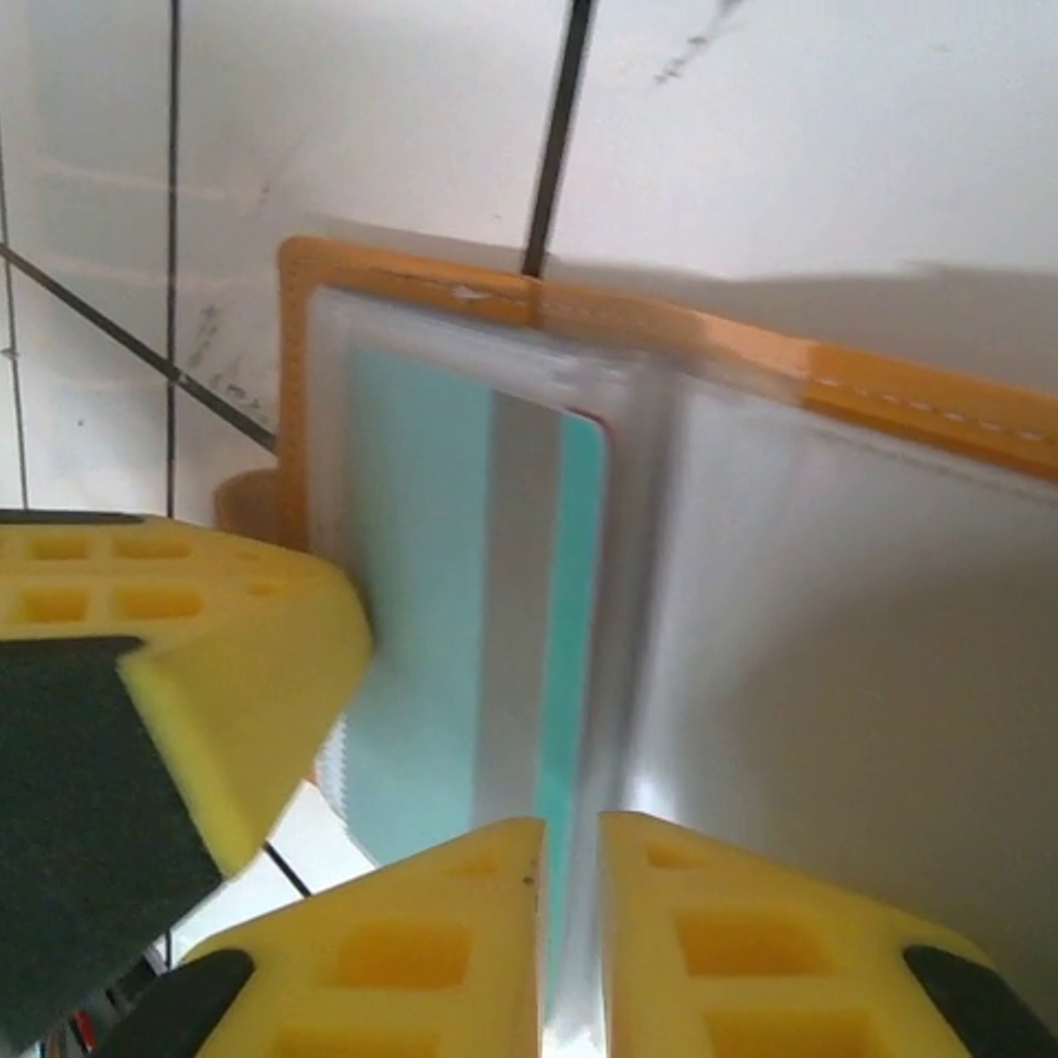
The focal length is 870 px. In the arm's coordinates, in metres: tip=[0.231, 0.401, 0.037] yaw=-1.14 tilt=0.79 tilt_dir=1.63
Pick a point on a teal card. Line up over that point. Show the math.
Teal card: at (413, 530)
Spot straight below the gripper: (687, 789)
Offset right in the picture ~ -0.044 m
Offset up in the picture ~ 0.028 m
Picture right, in the arm's axes = (cos(yaw), sin(yaw)) = (cos(-1.14), sin(-1.14)) = (0.418, -0.909)
Picture up, in the arm's axes = (-sin(yaw), cos(yaw)) = (0.909, 0.418)
Move = offset right * picture right + offset up * picture up = -0.044 * (0.418, -0.909) + 0.028 * (0.909, 0.418) = (0.007, 0.052) m
Goal = tip + move = (0.231, 0.401) + (0.007, 0.052) = (0.238, 0.453) m
Distance to move = sqrt(0.007**2 + 0.052**2) = 0.052 m
Lined up before the move (within 0.02 m)? 0.052 >= 0.02, so no
